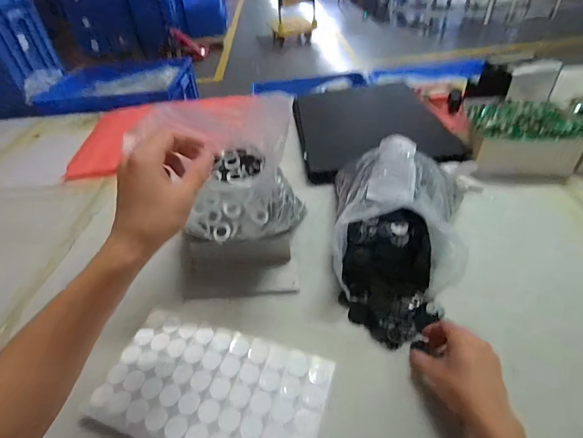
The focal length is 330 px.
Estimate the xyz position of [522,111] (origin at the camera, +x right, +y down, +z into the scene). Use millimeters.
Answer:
(520, -241, 763)

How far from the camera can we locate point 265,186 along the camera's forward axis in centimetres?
47.5

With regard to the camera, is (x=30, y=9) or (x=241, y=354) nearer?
(x=241, y=354)

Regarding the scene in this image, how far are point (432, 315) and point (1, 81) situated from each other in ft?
6.040

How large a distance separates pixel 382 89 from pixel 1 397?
1217mm

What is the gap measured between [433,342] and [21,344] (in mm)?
465

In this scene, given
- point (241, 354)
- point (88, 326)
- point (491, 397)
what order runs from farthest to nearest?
point (241, 354), point (491, 397), point (88, 326)

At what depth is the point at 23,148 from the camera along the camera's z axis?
3.586 feet

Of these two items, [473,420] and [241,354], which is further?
[241,354]

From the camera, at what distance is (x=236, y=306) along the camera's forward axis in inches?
20.88

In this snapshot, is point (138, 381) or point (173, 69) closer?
point (138, 381)

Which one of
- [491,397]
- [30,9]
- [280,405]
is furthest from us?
[30,9]

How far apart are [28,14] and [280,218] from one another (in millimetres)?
1404

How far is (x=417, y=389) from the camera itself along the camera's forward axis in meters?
0.435

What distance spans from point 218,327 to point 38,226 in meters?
0.569

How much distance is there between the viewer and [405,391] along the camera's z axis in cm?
43.7

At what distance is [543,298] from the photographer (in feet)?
2.014

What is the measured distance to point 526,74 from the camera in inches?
32.52

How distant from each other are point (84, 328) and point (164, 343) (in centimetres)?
20.6

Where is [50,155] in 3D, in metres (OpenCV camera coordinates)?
(-0.783, -0.204, 1.060)

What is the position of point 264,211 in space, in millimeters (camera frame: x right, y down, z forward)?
(-40, -11, 483)

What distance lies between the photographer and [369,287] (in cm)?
52.6

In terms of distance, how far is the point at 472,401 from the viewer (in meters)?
0.367
